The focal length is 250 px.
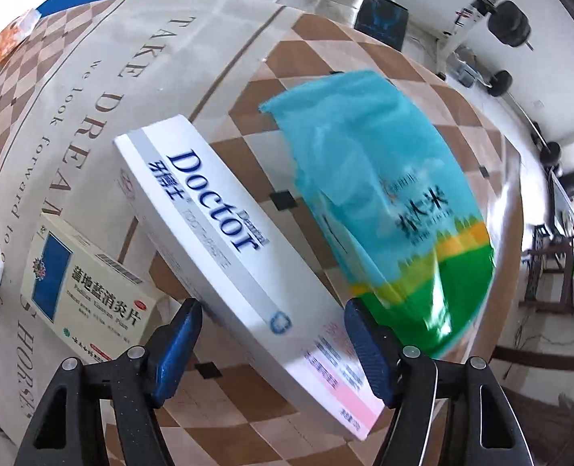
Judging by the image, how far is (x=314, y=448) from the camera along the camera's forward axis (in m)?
0.146

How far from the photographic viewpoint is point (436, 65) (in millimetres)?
1102

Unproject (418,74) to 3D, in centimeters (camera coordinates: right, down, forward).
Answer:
(15.4, -18.2, 21.1)

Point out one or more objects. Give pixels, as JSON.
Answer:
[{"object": "long white toothpaste carton", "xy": [234, 262]}]

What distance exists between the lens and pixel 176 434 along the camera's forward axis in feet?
0.433

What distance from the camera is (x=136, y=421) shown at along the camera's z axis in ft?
0.135

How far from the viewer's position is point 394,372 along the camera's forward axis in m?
0.069

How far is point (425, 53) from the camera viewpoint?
3.653ft

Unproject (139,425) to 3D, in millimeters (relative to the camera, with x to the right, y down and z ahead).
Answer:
(-37, 50, 40)

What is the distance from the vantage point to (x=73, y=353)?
110mm

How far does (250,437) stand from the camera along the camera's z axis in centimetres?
14.1
